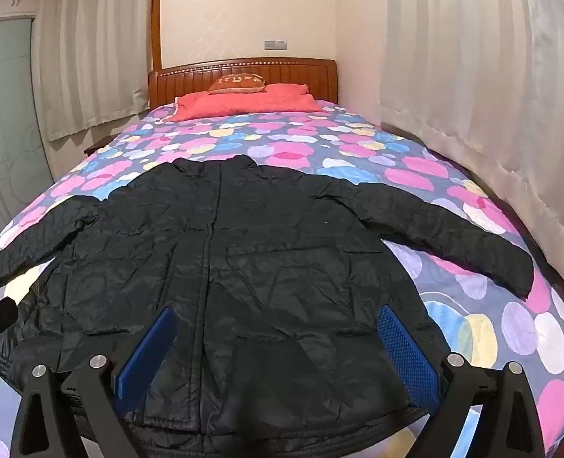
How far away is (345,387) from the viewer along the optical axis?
0.544 ft

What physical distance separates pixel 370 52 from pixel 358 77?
0.820ft

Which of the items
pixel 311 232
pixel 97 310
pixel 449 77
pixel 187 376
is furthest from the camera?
pixel 449 77

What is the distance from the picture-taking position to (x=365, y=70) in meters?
1.175

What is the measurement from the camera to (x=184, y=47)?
1435 millimetres

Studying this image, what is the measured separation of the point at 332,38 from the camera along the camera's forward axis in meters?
1.519

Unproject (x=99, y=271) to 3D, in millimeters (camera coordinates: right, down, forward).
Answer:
(-235, 51, 251)

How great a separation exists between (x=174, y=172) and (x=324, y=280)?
0.410 m

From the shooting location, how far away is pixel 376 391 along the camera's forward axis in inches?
6.30

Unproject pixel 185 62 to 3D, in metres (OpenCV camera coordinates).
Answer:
(-0.739, -1.313, 1.508)

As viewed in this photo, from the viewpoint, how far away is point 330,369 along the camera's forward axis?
7.18 inches

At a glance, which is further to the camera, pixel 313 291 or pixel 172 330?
pixel 313 291

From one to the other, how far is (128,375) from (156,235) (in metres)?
0.326

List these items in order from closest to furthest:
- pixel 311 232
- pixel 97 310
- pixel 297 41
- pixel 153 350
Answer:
1. pixel 153 350
2. pixel 97 310
3. pixel 311 232
4. pixel 297 41

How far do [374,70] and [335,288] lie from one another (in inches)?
51.04

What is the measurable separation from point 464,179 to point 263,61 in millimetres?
1638

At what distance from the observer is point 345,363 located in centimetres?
18.7

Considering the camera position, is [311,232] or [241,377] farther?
[311,232]

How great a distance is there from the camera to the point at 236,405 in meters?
0.151

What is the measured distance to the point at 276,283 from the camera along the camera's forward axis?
26.5cm

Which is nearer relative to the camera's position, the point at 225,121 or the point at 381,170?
the point at 381,170

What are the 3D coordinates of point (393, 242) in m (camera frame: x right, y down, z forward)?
(0.172, 0.019, 0.355)

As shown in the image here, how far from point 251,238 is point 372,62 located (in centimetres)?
129.8
